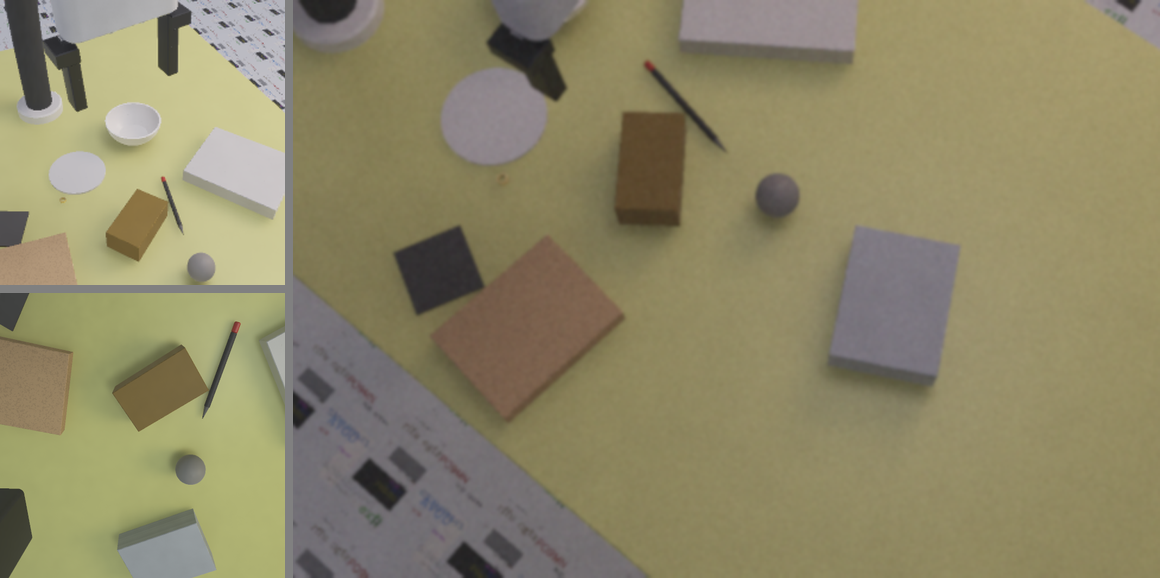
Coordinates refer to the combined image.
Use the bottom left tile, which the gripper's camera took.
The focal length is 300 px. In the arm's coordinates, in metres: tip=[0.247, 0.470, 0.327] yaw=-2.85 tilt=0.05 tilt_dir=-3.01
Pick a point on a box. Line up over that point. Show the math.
Box: at (160, 388)
Spot straight below the gripper: (151, 384)
Gap right in the picture: about 0.009 m
Gap up in the picture: about -0.004 m
Picture right, in the arm's axes = (cos(yaw), sin(yaw)) = (cos(-2.85), sin(-2.85)) = (-0.958, -0.287)
Picture up, in the arm's axes = (-sin(yaw), cos(yaw)) = (0.287, -0.958)
Move = gap right * picture right + gap up * picture up = 0.009 * (-0.958, -0.287) + (-0.004) * (0.287, -0.958) = (-0.010, 0.001) m
Goal = tip + move = (0.247, 0.470) + (-0.010, 0.001) = (0.237, 0.471) m
Distance to move = sqrt((-0.010)^2 + 0.001^2) = 0.010 m
Lined up to begin with (within 0.02 m)? 0.010 < 0.02, so yes
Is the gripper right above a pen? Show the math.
Pen: at (221, 367)
Spot straight below the gripper: (151, 384)
Gap right in the picture: about 0.085 m
Gap up in the picture: about 0.014 m
Picture right, in the arm's axes = (cos(yaw), sin(yaw)) = (cos(-2.85), sin(-2.85)) = (-0.958, -0.287)
Picture up, in the arm's axes = (-sin(yaw), cos(yaw)) = (0.287, -0.958)
Move = gap right * picture right + gap up * picture up = 0.085 * (-0.958, -0.287) + 0.014 * (0.287, -0.958) = (-0.077, -0.038) m
Goal = tip + move = (0.247, 0.470) + (-0.077, -0.038) = (0.170, 0.432) m
Distance to move = sqrt((-0.077)^2 + (-0.038)^2) = 0.086 m
Lined up (within 0.02 m)? 0.086 >= 0.02, so no
